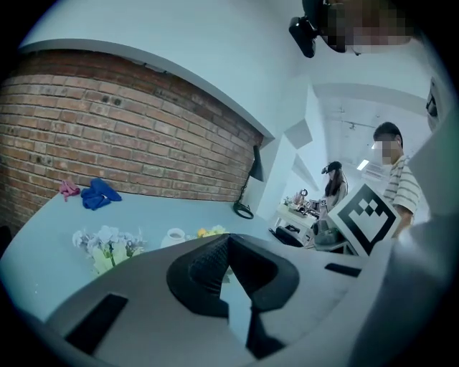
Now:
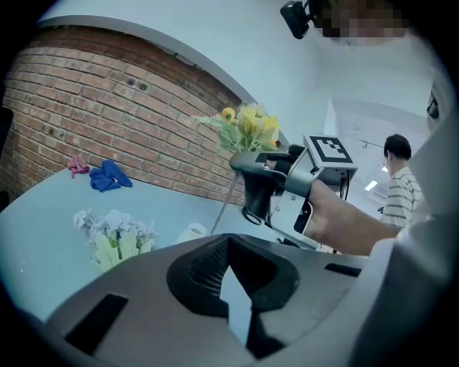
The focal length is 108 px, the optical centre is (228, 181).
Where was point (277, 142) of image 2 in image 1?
[260, 135]
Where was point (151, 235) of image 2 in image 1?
[140, 243]
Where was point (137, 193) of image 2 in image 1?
[127, 205]
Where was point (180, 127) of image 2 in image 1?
[158, 135]
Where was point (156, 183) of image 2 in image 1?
[144, 192]
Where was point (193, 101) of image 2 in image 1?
[168, 107]
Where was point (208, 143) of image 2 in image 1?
[189, 146]
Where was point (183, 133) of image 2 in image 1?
[163, 140]
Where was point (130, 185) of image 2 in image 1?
[120, 199]
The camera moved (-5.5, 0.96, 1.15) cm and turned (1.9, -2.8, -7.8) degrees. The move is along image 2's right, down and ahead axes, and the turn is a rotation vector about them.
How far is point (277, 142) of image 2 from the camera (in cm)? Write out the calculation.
In image 1: (260, 135)
Lens distortion: small
Without the rotation = (260, 135) rotated by (-1.9, 2.8, 7.8) degrees = (271, 144)
Parallax in x = 271 - 277 = -6 px, too small to triangulate
Depth by eye ≈ 92.6 cm
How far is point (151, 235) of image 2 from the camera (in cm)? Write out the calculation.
In image 1: (140, 243)
Lens distortion: too large to triangulate
Depth by eye ≈ 20.5 cm
